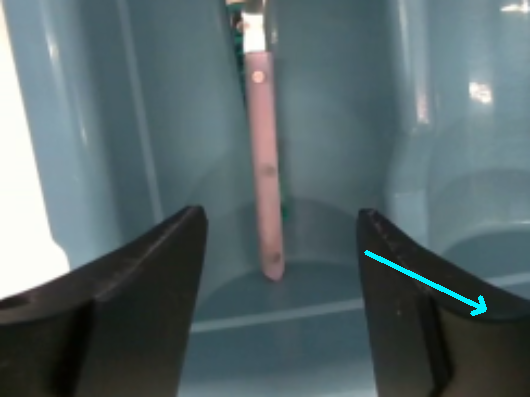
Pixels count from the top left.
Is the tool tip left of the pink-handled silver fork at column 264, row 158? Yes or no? no
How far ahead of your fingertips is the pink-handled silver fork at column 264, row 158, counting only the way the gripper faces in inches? Along the gripper's pointing direction, the pink-handled silver fork at column 264, row 158 lies ahead of the fingertips by 2.7 inches.
